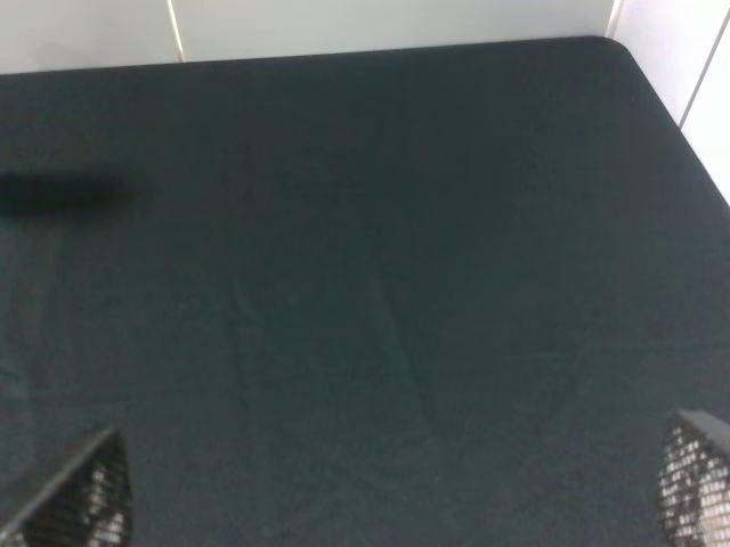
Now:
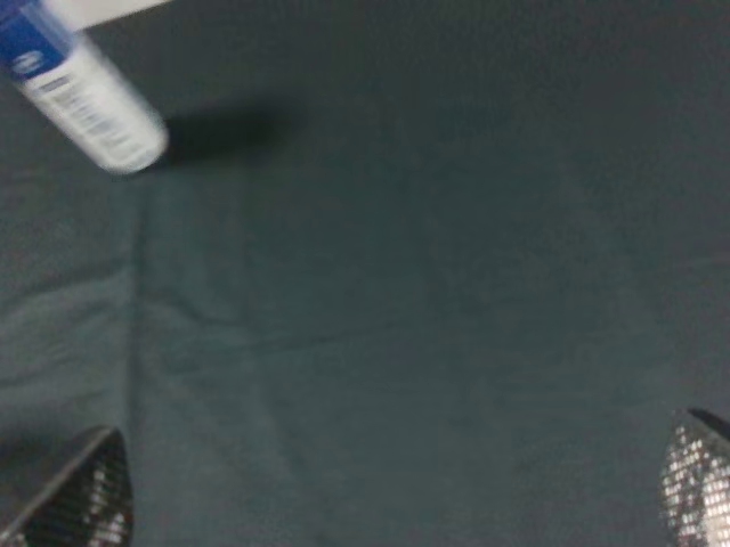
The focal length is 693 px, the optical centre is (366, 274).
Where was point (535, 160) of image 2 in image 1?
[348, 268]
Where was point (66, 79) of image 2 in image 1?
out of view
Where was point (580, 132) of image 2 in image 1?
[388, 252]
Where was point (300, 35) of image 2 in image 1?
[150, 134]
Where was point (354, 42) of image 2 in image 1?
[200, 148]
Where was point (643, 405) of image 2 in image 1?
[416, 486]
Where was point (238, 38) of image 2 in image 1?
[88, 125]
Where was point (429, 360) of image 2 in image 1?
[225, 433]
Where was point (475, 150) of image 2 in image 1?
[297, 253]
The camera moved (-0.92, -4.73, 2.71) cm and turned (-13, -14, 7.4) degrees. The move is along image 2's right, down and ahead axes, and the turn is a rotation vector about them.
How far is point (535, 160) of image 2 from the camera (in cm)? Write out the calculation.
Same point in image 1: (348, 268)
Lens distortion: small
With the camera's turn undone = (348, 268) rotated by (13, 14, -7.4) degrees = (511, 96)
Parallax in y = 96 - 160 = -64 px
Pixels from centre = 96 - 274 = -178 px
Depth = (focal length × move down - pixels from centre × move ahead) / parallax = (693 × (-4.73) - (-178) × 2.71) / (-64) = (-3277.89 - (-482.38)) / (-64) = -2795.51 / (-64) = 43.7 cm
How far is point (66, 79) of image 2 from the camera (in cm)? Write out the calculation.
Same point in image 1: out of view, so can't triangulate
Depth by eye ≈ 44.4 cm
